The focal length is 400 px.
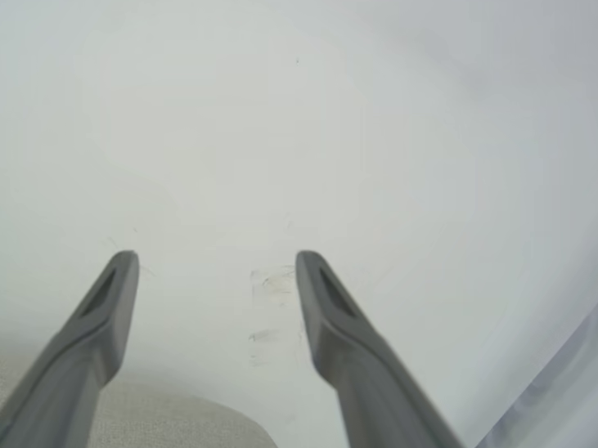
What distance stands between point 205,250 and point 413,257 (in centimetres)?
29.3

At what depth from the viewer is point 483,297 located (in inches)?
25.97

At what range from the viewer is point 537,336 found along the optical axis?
27.99 inches

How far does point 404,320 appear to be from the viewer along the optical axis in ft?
2.108

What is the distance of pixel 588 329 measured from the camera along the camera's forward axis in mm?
684

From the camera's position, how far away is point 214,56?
453mm

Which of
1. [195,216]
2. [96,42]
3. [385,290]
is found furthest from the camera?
[385,290]

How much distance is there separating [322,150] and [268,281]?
19.2cm

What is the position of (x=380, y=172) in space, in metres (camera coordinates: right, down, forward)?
(0.102, -0.066, 0.551)

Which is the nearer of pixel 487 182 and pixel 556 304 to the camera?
pixel 487 182

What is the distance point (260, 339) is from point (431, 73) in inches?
16.36

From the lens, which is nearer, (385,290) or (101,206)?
(101,206)

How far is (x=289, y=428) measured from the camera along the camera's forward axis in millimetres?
671

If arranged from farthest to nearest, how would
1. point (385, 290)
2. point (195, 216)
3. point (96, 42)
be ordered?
point (385, 290) > point (195, 216) > point (96, 42)

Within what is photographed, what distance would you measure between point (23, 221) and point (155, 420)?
11.58 inches

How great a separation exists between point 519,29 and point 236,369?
57.2 centimetres

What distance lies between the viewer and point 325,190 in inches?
21.30

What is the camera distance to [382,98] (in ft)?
1.697

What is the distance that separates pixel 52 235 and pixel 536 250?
672 millimetres

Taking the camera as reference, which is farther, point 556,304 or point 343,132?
point 556,304

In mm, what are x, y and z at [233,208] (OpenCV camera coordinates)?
(-85, -21, 518)

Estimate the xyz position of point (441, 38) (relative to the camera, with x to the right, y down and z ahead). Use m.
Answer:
(0.160, -0.213, 0.507)

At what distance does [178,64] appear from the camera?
1.459ft
